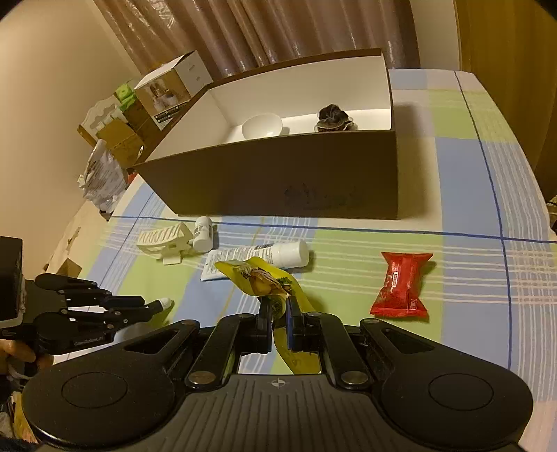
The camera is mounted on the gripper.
[request] Find the distance between the point at (226, 47) and the camera.
[reply] 121.5 centimetres
[request] Does the point at (312, 233) fall at a range of less than 65 centimetres from the camera? Write 1 for yes and 0 for no.
[reply] 1
[request] I'd like to know which is nearer the camera: the point at (75, 154) or the point at (330, 371).
[reply] the point at (330, 371)
[request] Range to the point at (335, 87)?
[reply] 37.9 centimetres
[request] What's the z-distance of the point at (209, 117) from the camera?
[reply] 46.1 centimetres
[request] how far between the point at (209, 117) and the point at (312, 233)
[reply] 33.3 centimetres
[request] How far is the point at (226, 47) from the point at (75, 154)?
[reply] 122.9 centimetres
[request] For the log: distance between the point at (335, 87) and the point at (354, 197)?
[reply] 24.7 centimetres
